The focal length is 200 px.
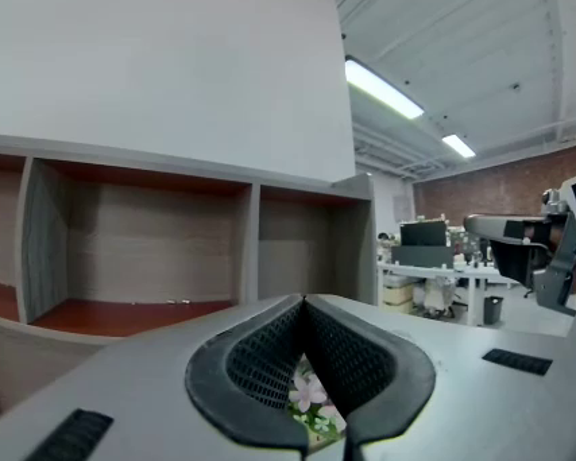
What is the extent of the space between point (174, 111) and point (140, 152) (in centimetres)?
11.5

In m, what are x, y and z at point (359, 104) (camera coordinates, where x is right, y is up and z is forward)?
(0.940, 1.637, 2.261)

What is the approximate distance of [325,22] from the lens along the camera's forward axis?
21.12 inches

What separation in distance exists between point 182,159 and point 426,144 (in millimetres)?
4298

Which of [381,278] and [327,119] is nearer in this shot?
[327,119]

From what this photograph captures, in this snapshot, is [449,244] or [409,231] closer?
[449,244]

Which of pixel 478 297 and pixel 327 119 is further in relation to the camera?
pixel 478 297

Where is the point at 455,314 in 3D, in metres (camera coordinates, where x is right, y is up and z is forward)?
(2.169, -1.202, 2.195)

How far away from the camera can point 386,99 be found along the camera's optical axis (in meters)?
1.546

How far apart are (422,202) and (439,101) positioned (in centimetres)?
295.1

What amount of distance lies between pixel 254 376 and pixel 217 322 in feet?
0.089

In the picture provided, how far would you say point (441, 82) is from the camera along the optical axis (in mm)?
1630

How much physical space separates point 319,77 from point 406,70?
1.994m

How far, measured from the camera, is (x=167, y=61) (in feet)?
1.038

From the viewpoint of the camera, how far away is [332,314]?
0.310ft

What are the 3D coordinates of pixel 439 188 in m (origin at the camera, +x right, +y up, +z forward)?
(3.581, 0.905, 4.071)

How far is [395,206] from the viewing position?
4585 millimetres

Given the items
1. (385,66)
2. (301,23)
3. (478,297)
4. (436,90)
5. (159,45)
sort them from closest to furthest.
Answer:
1. (159,45)
2. (301,23)
3. (385,66)
4. (436,90)
5. (478,297)

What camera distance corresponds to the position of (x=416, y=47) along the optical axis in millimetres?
1243

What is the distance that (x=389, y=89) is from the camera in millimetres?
1413

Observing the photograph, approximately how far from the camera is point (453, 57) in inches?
48.20

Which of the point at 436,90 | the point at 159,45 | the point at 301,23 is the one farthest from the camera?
the point at 436,90

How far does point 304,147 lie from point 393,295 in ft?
8.670
